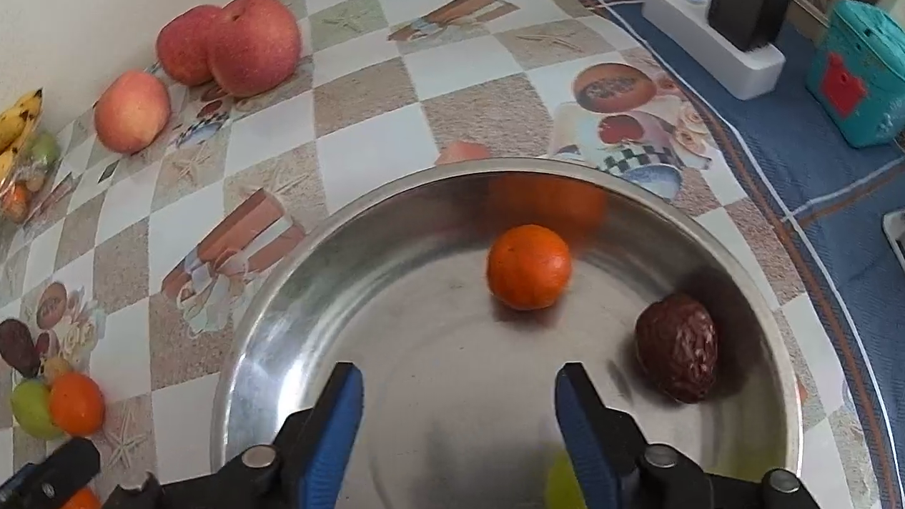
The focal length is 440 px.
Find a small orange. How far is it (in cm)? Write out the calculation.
Location: (530, 261)
Endpoints: (528, 224), (528, 309)
Apparent span = 309 − 224 = 85 px
Physical span ≈ 3.5 cm
Depth = focal length × physical span / apparent span = 440 × 3.5 / 85 = 18.1 cm
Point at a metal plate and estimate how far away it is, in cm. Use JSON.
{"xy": [459, 442], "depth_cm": 17.1}
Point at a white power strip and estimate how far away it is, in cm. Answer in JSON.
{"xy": [673, 3], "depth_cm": 24.9}
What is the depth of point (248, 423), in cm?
16.2
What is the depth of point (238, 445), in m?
0.154
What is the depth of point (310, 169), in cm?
23.9
